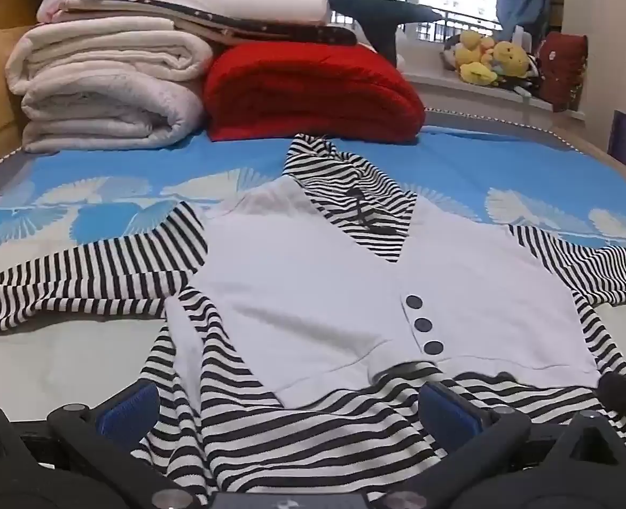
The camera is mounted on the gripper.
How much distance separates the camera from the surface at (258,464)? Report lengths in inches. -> I'd say 10.1 in.
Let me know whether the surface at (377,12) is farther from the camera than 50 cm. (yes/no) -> Yes
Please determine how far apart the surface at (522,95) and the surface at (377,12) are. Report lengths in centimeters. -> My estimate is 82.1 cm.
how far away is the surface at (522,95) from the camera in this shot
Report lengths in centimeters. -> About 144.5 cm.
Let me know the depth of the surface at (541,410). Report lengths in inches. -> 12.2 in.
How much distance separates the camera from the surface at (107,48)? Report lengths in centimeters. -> Looks like 85.8 cm.
